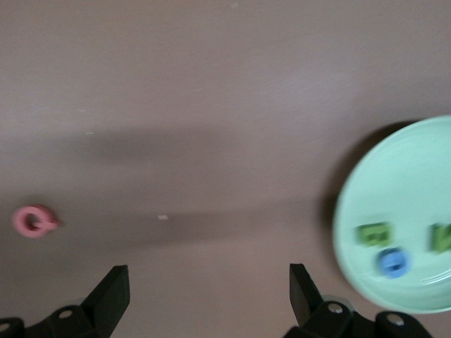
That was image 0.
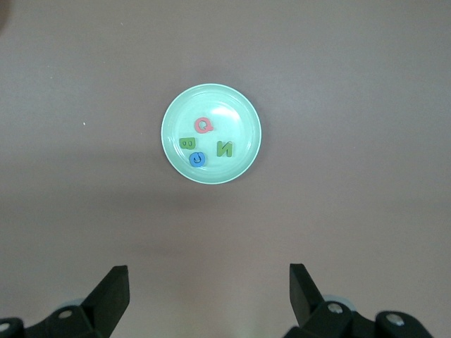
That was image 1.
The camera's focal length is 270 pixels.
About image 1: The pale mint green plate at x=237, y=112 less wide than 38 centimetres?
Yes

